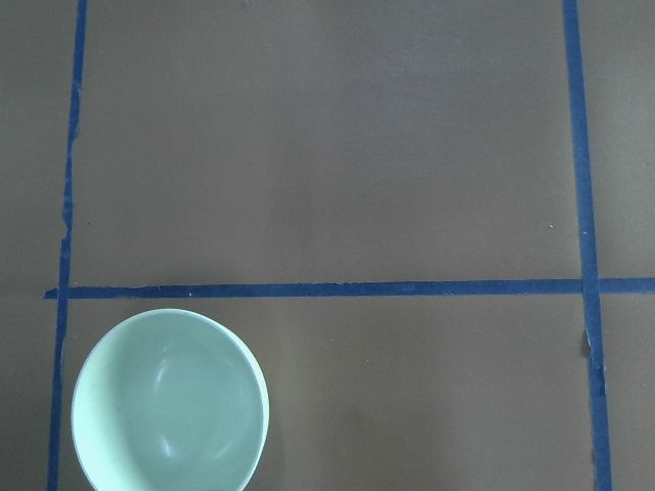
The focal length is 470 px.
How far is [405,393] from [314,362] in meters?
0.068

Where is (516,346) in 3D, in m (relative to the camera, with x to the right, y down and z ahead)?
(0.128, 0.070, 0.323)

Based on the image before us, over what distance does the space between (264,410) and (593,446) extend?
21.6cm

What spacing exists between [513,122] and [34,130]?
1.307ft

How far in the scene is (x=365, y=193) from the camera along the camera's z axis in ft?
1.161

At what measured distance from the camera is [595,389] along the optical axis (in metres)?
0.311

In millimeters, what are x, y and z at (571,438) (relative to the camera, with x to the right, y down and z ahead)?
(160, 128, 310)

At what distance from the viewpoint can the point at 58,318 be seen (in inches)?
15.33

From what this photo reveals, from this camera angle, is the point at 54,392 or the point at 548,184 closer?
the point at 548,184

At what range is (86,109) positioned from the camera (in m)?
0.407

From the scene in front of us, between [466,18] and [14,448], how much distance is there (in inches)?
19.39

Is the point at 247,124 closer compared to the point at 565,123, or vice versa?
the point at 565,123

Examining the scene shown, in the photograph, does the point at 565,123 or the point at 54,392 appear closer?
the point at 565,123

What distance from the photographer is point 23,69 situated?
0.424m

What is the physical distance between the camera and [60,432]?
1.242ft

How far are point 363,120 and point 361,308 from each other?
14.2 cm

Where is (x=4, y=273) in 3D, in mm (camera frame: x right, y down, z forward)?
(-277, 25, 403)

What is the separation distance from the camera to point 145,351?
1.138 ft

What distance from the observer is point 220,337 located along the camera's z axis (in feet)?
1.086

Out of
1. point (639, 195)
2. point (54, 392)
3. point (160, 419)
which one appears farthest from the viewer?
point (54, 392)

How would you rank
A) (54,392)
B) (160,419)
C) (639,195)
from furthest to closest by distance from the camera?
1. (54,392)
2. (160,419)
3. (639,195)

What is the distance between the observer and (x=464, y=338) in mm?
330

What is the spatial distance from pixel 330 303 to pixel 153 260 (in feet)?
0.488
